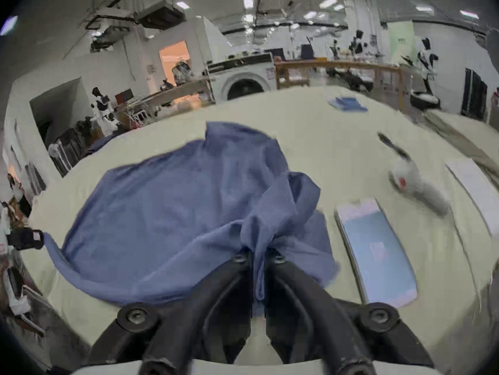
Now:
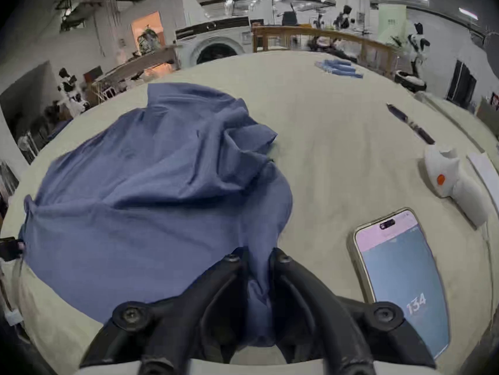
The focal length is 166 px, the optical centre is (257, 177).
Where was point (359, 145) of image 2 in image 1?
[348, 164]
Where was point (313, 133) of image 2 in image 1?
[319, 159]
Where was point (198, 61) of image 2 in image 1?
[229, 95]
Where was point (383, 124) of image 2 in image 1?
[370, 149]
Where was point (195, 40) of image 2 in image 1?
[225, 75]
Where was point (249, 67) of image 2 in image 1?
[276, 106]
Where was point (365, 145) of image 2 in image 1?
[352, 165]
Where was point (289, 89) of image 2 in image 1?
[306, 127]
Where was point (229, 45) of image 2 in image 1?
[256, 80]
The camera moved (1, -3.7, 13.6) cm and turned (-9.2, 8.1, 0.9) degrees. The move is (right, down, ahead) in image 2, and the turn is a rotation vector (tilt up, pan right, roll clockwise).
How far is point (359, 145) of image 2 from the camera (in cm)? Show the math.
Same point in image 1: (348, 164)
Lens distortion: too large to triangulate
Depth by eye: about 18.0 cm
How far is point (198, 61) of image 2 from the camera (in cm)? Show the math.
Same point in image 1: (229, 95)
Lens distortion: too large to triangulate
Depth by eye: about 109.1 cm
